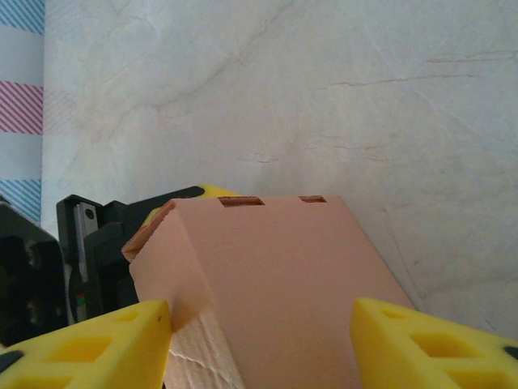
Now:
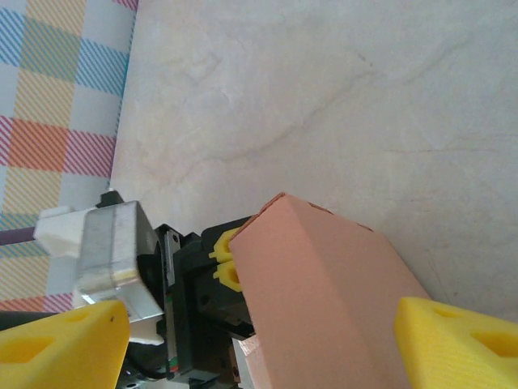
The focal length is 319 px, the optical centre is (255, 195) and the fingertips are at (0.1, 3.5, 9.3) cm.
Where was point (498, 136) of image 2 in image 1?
[480, 55]
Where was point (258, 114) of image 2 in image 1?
[189, 46]
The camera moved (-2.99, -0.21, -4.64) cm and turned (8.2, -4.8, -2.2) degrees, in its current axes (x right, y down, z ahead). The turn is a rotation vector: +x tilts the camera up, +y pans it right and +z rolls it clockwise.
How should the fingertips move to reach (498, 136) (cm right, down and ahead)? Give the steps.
Same point in image 1: (480, 55)
Lens distortion: small
Corrected for the turn = (480, 55) rotated by (-8.2, 4.8, 2.2) degrees = (514, 109)
Shift in y = 109 - 136 = -27 px
Pixels from centre = 109 - 195 = -86 px
Depth = (focal length * move down - pixels from centre * move ahead) / shift = (319 * (-0.21) - (-86) * (-4.64)) / (-27) = (-66.99 - 399.04) / (-27) = -466.03 / (-27) = 17.3 cm
Right of the camera: about 13.4 cm
Down from the camera: about -3.2 cm
From the fingertips = (right, down, depth) - fingertips = (13.4, -3.2, 17.3) - (0.1, 3.5, 9.3) = (13.3, -6.7, 8.0) cm
Between the fingers? no
